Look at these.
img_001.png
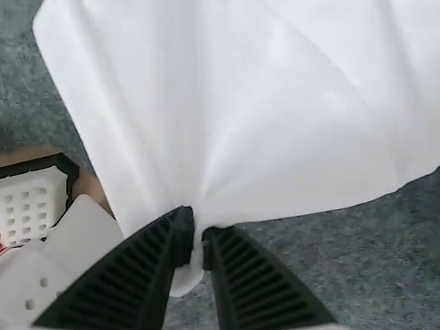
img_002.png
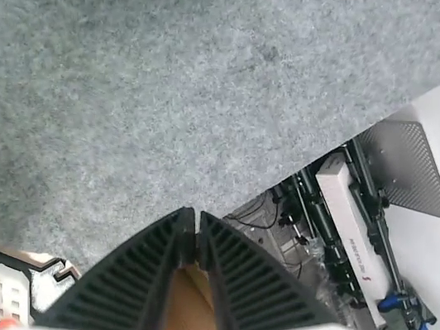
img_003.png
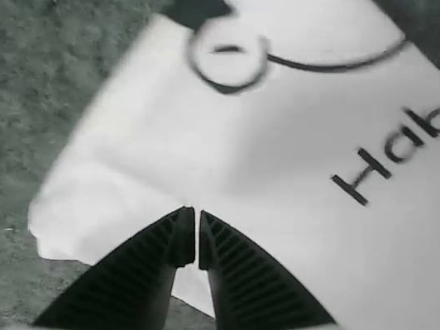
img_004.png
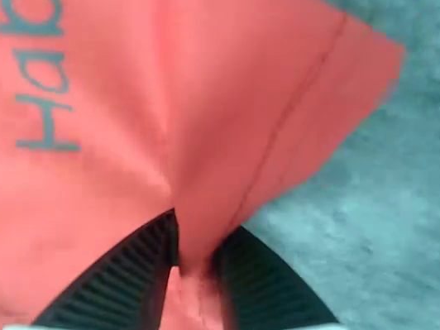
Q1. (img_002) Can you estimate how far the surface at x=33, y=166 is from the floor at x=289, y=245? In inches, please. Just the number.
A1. 44.3

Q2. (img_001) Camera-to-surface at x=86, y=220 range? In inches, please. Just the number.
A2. 8.7

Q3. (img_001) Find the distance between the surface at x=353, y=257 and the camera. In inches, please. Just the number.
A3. 9.0

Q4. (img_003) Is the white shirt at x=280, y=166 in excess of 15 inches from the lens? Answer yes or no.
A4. no

